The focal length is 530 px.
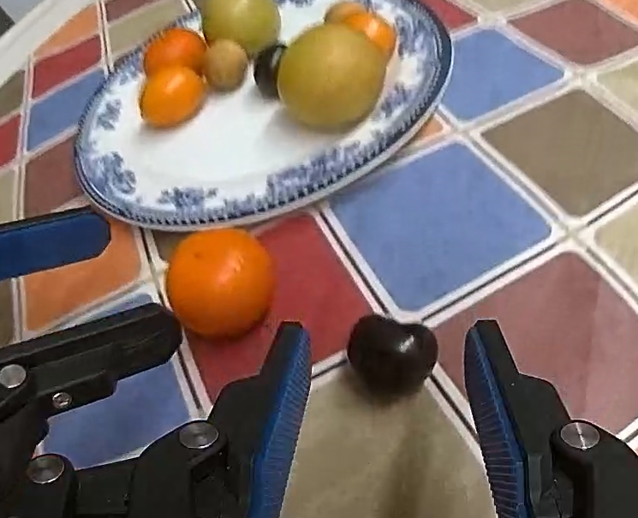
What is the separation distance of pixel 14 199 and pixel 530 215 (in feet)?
0.933

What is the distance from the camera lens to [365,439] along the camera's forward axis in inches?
6.38

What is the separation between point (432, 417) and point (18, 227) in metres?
0.145

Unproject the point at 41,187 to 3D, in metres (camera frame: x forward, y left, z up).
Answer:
(0.284, 0.167, 0.038)

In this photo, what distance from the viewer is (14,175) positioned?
0.983 feet

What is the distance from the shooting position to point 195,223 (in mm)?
215

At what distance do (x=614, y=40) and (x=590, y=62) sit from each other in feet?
0.101

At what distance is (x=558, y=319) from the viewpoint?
16.8 centimetres

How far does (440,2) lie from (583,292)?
0.727 ft

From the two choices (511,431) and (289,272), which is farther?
(289,272)

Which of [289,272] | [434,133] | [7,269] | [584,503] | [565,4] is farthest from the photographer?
[565,4]

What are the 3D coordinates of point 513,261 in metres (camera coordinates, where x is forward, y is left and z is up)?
(0.186, -0.071, -0.002)

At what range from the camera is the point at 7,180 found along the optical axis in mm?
299

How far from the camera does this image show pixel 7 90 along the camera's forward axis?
0.382 m

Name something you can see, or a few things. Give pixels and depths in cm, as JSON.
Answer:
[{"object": "blue-and-white plate", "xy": [175, 196], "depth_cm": 23.4}, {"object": "dark plum", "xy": [393, 352], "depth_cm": 15.4}, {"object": "loose orange", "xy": [219, 283], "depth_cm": 17.4}]

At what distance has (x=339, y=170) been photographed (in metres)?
0.214

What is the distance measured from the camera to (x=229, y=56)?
0.271 m

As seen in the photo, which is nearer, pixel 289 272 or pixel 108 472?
pixel 108 472
